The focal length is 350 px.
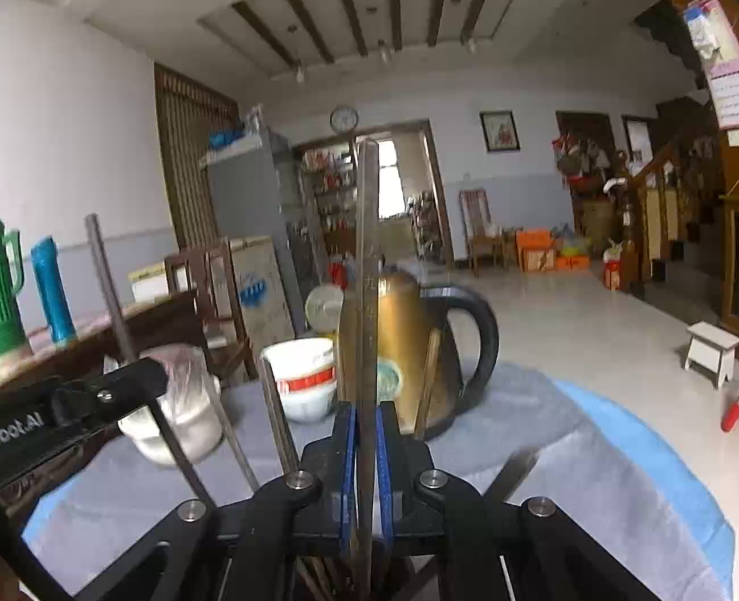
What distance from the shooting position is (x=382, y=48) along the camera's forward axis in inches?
100.47

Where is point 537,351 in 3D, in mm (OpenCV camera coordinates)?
(1000, 293, 1904)

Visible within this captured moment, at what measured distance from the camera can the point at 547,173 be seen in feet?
13.54

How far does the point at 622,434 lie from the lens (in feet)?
1.03

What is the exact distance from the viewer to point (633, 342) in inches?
66.30

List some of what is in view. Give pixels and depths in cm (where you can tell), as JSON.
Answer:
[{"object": "flat metal utensil handle", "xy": [367, 269]}, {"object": "grey tablecloth", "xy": [554, 463], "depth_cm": 32.0}, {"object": "dark stick", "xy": [107, 281]}]

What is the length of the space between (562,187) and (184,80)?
4.67m

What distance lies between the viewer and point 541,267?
12.471ft

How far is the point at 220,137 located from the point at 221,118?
32.50 inches

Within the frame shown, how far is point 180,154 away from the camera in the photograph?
2405 millimetres

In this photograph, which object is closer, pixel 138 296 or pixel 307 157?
pixel 138 296

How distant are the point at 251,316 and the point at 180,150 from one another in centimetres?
163.1

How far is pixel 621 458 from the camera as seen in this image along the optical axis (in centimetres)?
27.2

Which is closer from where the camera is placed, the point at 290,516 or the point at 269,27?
the point at 290,516

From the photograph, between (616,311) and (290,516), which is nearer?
(290,516)

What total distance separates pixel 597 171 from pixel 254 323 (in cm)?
487.7

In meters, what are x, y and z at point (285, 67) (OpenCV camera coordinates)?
(-0.922, -2.638, 3.233)

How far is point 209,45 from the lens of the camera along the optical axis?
7.273 ft
